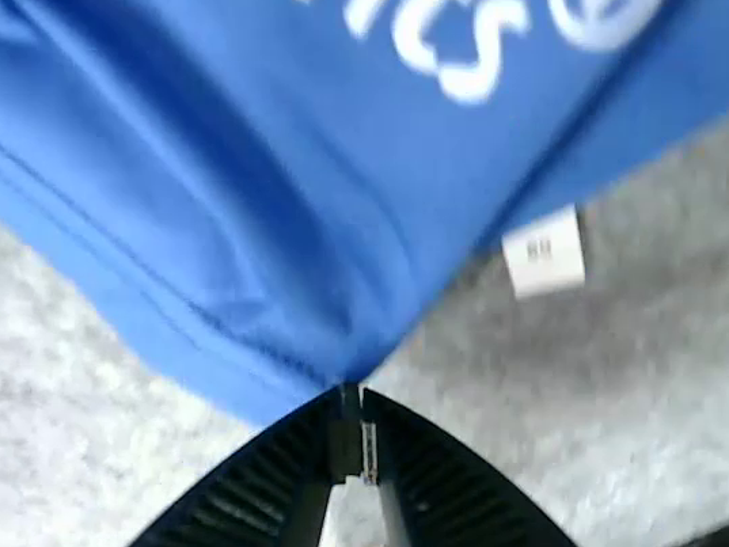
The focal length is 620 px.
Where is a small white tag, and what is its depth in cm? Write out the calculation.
Location: (543, 249)
Opposite edges: (505, 261), (581, 244)
Apparent span = √((581 - 505)² + (261 - 244)²) = 78 px
True span ≈ 1.7 cm
Distance from the camera = focal length · true span / apparent span = 620 · 1.7 / 78 = 13.5 cm
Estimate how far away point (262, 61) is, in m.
0.106
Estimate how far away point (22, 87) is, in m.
0.107
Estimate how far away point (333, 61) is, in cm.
10.6
